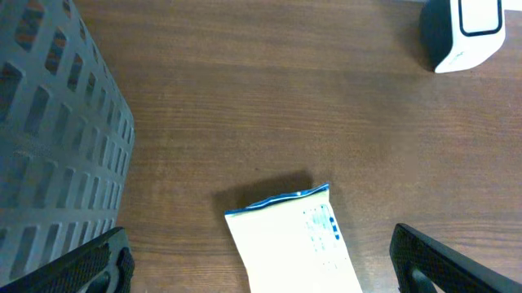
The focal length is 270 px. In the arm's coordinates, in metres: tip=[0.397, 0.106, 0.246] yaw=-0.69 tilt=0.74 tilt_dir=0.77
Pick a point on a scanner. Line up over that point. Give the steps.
Scanner: at (461, 32)
Spot straight below the gripper: (242, 228)
Error right in the image ~ 0.301 m
Error up in the image ~ 0.270 m
Image right, in the arm's axes = (cos(yaw), sin(yaw)) = (cos(-0.69), sin(-0.69)) = (0.771, -0.637)
Image up, in the arm's axes = (-sin(yaw), cos(yaw)) = (0.637, 0.771)
Move = error right * image right + error up * image up = 0.301 * (0.771, -0.637) + 0.270 * (0.637, 0.771) = (0.404, 0.016) m
New position = tip + move = (0.397, 0.106) + (0.404, 0.016) = (0.801, 0.122) m
Distance to move = sqrt(0.404**2 + 0.016**2) = 0.404 m
Lined up before the move (within 0.02 m)? 0.404 >= 0.02, so no
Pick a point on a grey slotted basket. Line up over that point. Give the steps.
Grey slotted basket: at (49, 129)
Spot straight below the gripper: (242, 228)
Error right in the image ~ -0.128 m
Error up in the image ~ 0.061 m
Image right, in the arm's axes = (cos(yaw), sin(yaw)) = (cos(-0.69), sin(-0.69)) = (0.771, -0.637)
Image up, in the arm's axes = (-sin(yaw), cos(yaw)) = (0.637, 0.771)
Move = error right * image right + error up * image up = -0.128 * (0.771, -0.637) + 0.061 * (0.637, 0.771) = (-0.060, 0.129) m
New position = tip + move = (0.397, 0.106) + (-0.060, 0.129) = (0.337, 0.235) m
Distance to move = sqrt((-0.060)**2 + 0.129**2) = 0.142 m
Lined up before the move (within 0.02 m)? 0.142 >= 0.02, so no
